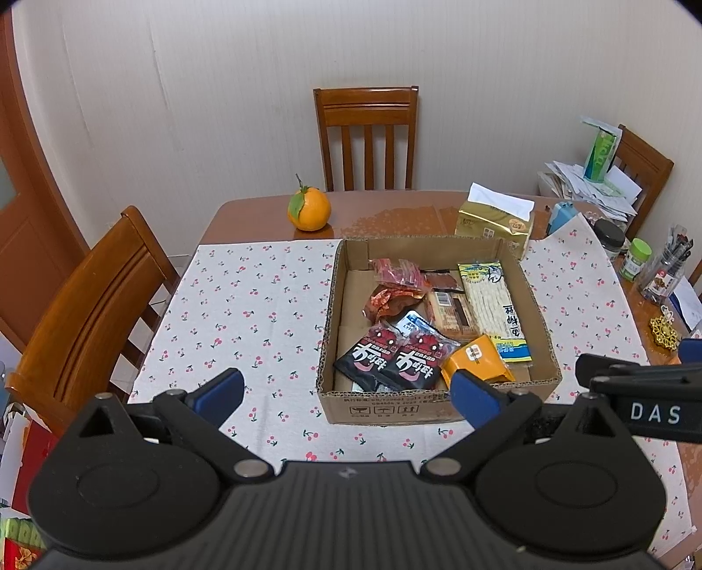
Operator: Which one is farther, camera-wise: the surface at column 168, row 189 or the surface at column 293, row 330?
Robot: the surface at column 168, row 189
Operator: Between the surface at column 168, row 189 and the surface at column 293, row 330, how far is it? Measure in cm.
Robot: approx. 134.7cm
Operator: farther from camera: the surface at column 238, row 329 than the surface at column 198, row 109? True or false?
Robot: false
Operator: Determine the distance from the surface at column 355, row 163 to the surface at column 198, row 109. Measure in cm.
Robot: approx. 71.1cm
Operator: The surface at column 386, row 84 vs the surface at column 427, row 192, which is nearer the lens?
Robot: the surface at column 427, row 192
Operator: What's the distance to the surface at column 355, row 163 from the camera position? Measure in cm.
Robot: approx. 124.0cm
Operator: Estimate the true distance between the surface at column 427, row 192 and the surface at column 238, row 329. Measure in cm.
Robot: approx. 49.9cm
